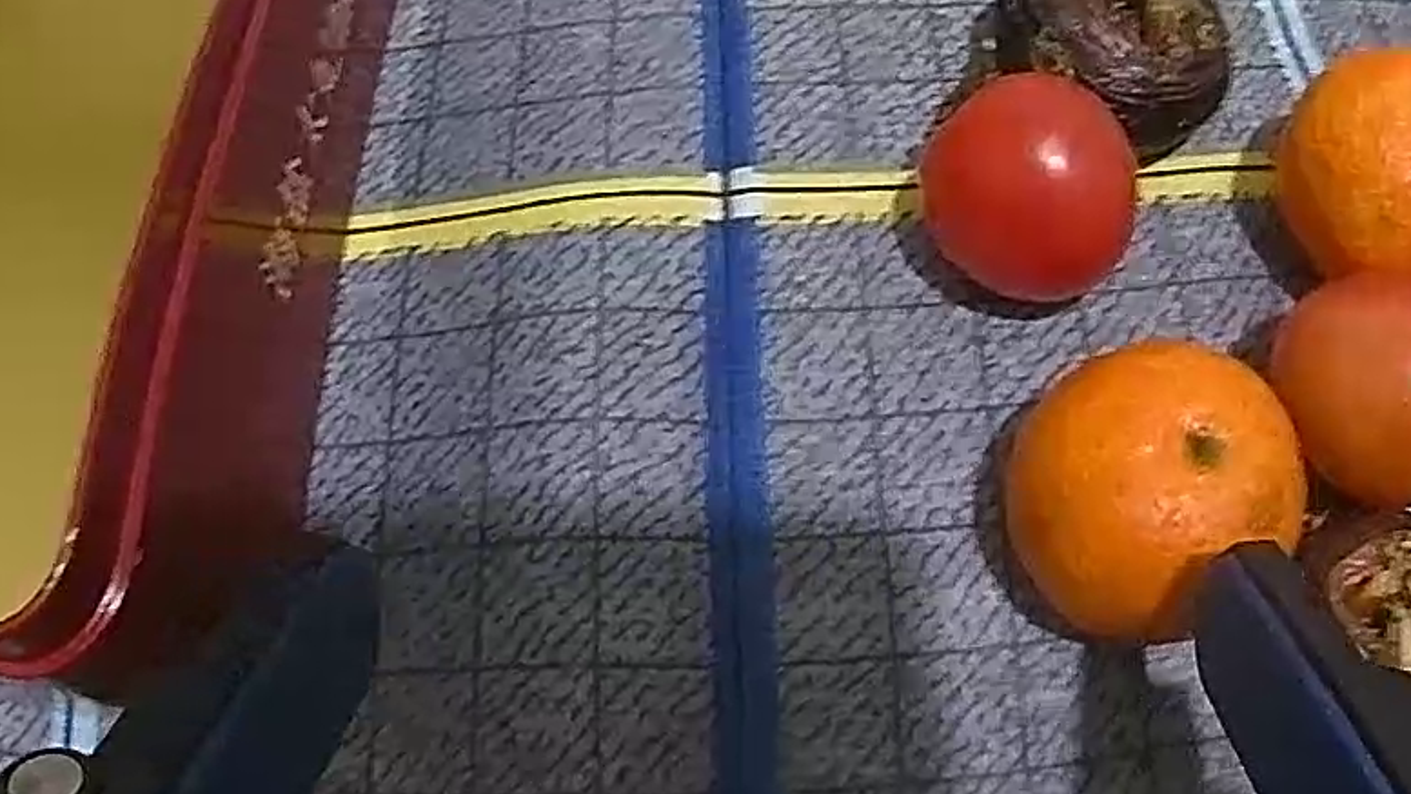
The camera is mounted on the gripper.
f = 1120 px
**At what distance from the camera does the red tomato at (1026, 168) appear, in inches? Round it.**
I'd say 6 inches.

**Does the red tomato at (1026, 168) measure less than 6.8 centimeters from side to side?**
Yep

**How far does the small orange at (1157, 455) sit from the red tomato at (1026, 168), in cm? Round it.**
About 4 centimeters.

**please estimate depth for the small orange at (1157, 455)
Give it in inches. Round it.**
About 5 inches from the camera.

